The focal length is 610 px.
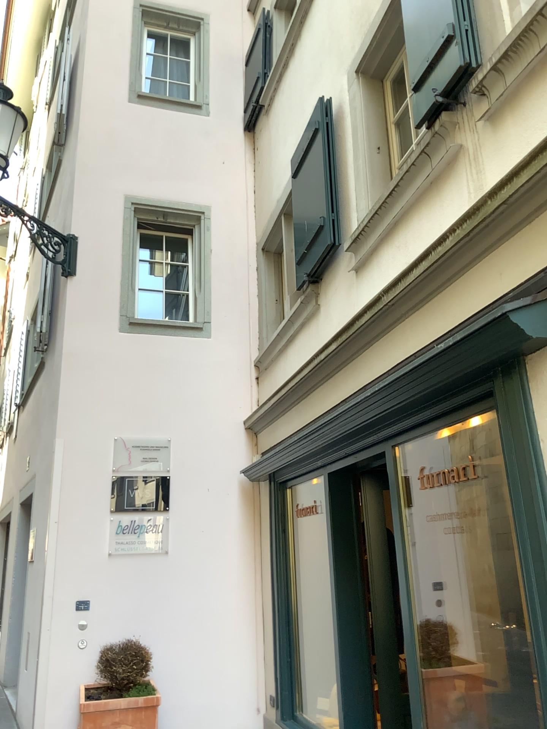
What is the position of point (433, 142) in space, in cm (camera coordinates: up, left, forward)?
(102, -73, 281)

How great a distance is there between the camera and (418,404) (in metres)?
2.80

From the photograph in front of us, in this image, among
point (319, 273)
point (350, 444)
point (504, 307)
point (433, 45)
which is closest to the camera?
point (504, 307)

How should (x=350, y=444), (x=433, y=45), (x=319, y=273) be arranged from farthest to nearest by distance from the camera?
1. (x=319, y=273)
2. (x=350, y=444)
3. (x=433, y=45)

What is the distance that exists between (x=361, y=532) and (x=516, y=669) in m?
1.94

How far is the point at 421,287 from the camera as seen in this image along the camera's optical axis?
9.06 ft

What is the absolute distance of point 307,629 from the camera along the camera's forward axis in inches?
189

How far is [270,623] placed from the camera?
492 centimetres

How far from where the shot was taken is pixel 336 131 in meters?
4.07

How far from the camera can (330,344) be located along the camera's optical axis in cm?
369

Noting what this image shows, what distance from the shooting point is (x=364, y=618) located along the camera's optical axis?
3973mm

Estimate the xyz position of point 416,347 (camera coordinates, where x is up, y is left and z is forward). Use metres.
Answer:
(0.07, -0.67, 2.89)

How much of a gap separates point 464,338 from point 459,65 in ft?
4.10

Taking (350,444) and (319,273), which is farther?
(319,273)

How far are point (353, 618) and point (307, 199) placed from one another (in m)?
2.86

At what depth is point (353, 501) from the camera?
4.16 meters

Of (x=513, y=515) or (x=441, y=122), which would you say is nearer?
(x=513, y=515)

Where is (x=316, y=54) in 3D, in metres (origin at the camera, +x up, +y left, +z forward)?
(2.44, -0.33, 4.81)

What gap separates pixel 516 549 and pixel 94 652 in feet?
11.9

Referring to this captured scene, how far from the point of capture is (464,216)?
2.37m

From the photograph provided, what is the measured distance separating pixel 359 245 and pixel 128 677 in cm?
344

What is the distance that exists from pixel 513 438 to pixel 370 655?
2398 mm
